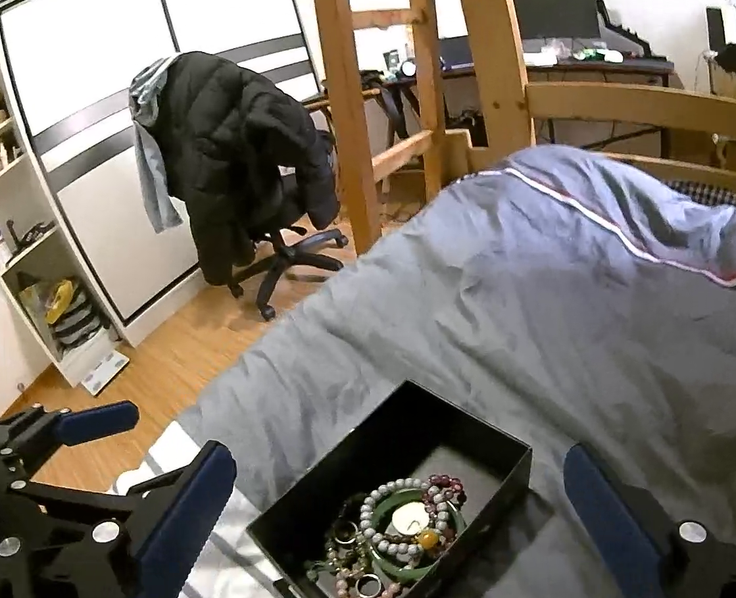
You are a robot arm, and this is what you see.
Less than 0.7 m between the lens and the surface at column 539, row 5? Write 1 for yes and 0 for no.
0
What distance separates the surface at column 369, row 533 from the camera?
about 259 mm
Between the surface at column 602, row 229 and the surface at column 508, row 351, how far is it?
about 235 mm
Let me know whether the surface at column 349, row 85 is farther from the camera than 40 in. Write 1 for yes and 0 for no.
0
